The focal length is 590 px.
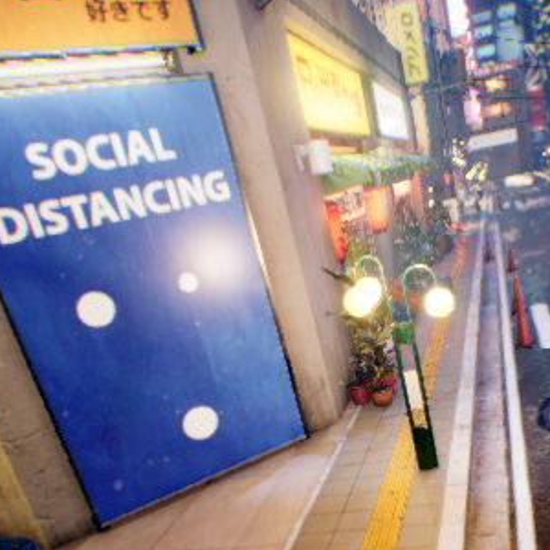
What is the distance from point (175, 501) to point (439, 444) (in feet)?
10.6

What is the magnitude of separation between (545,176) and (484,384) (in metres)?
57.0

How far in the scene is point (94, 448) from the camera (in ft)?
21.6

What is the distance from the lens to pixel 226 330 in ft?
23.6

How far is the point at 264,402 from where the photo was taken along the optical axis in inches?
291

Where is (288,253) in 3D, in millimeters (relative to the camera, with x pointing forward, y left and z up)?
(7771, -221, 213)

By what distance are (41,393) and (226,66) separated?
4.11 m

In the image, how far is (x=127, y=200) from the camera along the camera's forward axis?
6788mm

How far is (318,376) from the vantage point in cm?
794

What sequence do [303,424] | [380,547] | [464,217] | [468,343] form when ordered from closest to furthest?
[380,547], [303,424], [468,343], [464,217]

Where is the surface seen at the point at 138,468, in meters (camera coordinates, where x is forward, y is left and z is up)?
(6.76, 1.52, -2.22)

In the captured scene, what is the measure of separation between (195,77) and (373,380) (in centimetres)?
445

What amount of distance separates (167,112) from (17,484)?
4.23m

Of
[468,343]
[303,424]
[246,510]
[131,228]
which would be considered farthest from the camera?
[468,343]

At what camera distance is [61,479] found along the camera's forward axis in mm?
6661

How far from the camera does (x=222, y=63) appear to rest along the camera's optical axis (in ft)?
24.4

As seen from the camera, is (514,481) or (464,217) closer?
(514,481)

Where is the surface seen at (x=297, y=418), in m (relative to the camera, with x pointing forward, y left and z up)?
(7.56, -0.30, -1.90)

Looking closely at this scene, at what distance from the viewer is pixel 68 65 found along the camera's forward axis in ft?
21.9

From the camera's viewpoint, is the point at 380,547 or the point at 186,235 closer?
the point at 380,547

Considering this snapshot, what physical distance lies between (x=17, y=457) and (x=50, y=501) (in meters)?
0.60

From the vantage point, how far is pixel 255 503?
6.37 metres

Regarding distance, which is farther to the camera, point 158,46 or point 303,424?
point 303,424
